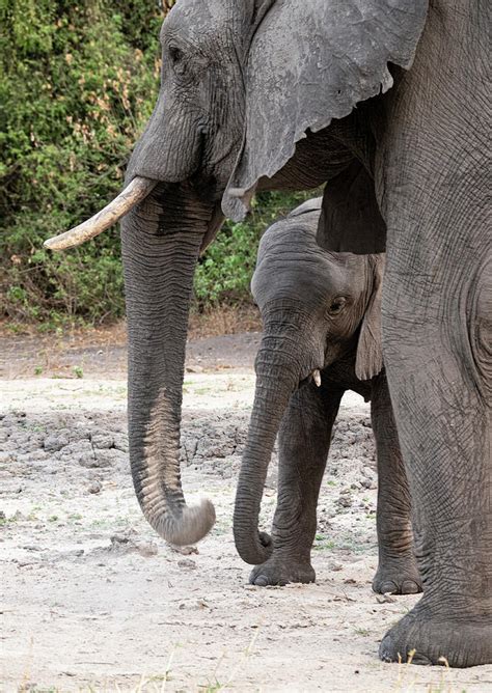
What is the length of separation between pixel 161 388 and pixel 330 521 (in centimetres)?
548

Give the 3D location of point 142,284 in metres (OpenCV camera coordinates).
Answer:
(-0.39, -0.24, 11.00)

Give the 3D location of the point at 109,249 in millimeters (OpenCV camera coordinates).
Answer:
(-1975, -1404, 41812)

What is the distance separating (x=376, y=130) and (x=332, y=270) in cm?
343

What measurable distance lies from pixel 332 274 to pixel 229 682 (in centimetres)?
453

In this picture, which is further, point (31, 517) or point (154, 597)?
point (31, 517)

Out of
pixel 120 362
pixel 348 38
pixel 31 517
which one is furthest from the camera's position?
pixel 120 362

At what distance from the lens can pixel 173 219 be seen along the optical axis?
10977mm

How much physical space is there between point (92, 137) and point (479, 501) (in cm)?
3115

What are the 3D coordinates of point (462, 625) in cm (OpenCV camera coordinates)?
(70, 90, 934)

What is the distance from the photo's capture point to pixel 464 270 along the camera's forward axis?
30.0ft

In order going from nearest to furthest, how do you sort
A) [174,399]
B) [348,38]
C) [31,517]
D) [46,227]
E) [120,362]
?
[348,38] → [174,399] → [31,517] → [120,362] → [46,227]

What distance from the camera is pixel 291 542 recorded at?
13.2 m

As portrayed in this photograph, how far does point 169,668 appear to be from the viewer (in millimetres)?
9367

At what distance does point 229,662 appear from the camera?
9703mm

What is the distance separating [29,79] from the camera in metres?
42.2

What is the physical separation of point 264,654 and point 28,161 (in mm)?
32178

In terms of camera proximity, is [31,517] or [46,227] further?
[46,227]

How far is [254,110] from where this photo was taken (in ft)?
32.1

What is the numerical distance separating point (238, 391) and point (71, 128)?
17.0 m

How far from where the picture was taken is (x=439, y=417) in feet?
30.3

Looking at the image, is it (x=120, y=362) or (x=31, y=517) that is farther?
(x=120, y=362)

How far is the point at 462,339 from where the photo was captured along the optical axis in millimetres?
9172
